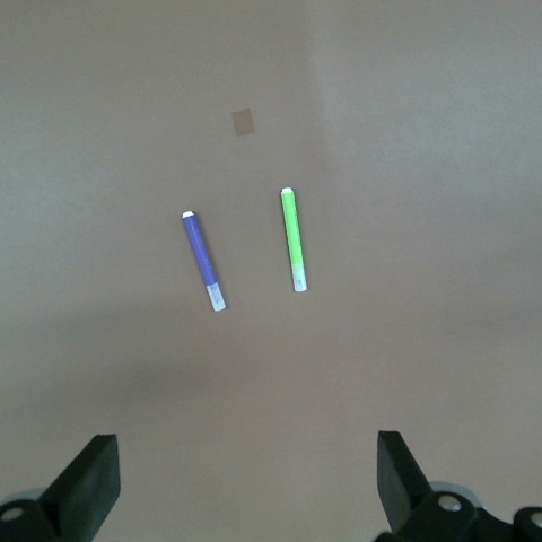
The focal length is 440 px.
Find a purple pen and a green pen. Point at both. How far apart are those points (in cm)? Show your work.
Purple pen: at (202, 262), depth: about 56.5 cm
Green pen: at (295, 238), depth: about 55.9 cm
Offset across the image: about 12.3 cm
Depth offset = 56.5 - 55.9 = 0.6 cm
Total distance = sqrt(offset across the image^2 + depth offset^2) = sqrt(12.3^2 + 0.6^2) = 12.3 cm
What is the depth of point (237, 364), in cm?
59.0
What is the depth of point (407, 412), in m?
0.60
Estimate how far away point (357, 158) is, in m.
0.55
